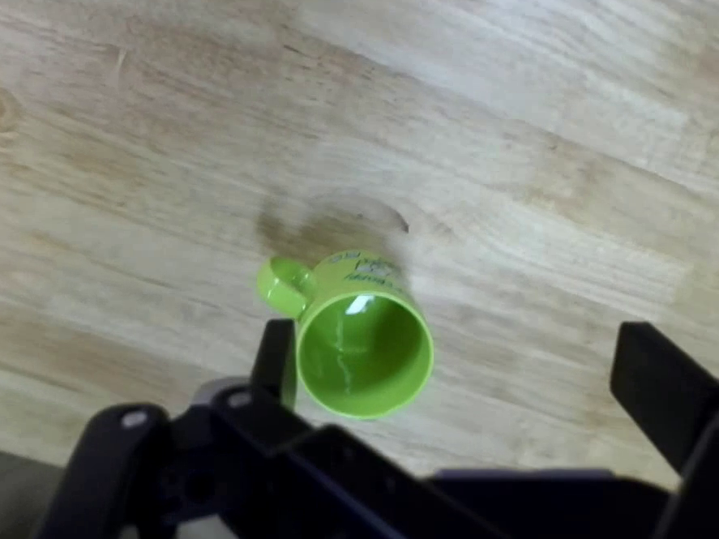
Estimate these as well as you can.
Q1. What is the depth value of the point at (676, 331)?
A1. 47.9 cm.

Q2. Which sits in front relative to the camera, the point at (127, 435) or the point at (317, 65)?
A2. The point at (127, 435).

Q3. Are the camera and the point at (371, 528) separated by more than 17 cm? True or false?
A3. False.

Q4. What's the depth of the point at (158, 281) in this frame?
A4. 43.5 cm.

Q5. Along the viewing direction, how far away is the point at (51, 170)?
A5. 40.7 cm.

